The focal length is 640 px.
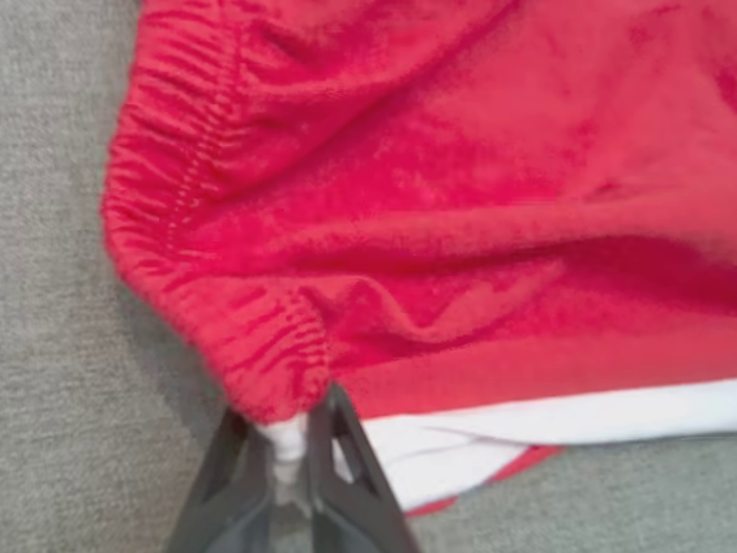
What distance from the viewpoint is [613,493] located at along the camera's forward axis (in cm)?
14.3

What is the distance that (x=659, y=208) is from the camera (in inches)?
5.76

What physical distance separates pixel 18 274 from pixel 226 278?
37 mm

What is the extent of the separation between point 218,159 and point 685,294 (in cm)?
11.1

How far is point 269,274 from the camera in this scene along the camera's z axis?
12.2 cm

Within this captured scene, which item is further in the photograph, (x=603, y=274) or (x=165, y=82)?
(x=603, y=274)

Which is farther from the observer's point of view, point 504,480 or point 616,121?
point 616,121

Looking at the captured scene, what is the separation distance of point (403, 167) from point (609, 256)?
0.049 m

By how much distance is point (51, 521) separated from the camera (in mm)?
99

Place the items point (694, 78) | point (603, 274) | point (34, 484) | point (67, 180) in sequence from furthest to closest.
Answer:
point (694, 78) > point (603, 274) > point (67, 180) > point (34, 484)

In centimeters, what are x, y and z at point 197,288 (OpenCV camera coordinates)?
(-3.0, 0.2, 11.2)

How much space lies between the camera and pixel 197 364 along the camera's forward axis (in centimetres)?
11.7

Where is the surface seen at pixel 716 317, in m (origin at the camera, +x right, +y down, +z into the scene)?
(0.082, 0.010, 0.160)

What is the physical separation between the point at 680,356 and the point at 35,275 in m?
0.140

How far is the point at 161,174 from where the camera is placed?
11.7 centimetres

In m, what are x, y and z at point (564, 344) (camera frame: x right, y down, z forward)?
(0.042, 0.015, 0.144)

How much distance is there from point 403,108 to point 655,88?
0.239 ft

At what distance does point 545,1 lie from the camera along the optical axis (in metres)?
0.163

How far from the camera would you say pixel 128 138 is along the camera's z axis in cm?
11.6

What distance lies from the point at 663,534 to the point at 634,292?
54 mm

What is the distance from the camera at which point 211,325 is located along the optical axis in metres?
0.105

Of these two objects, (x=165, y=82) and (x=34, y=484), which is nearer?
(x=34, y=484)

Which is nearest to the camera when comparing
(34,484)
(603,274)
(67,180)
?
(34,484)
